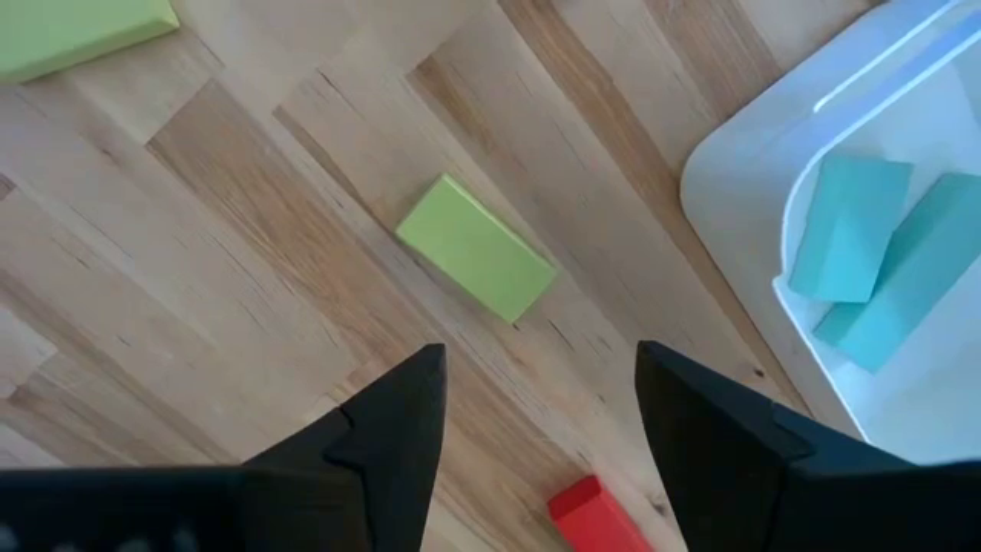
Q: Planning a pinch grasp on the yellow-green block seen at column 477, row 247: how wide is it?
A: About 3.0 cm
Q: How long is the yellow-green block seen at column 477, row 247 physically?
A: About 6.1 cm
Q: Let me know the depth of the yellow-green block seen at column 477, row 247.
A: About 19.6 cm
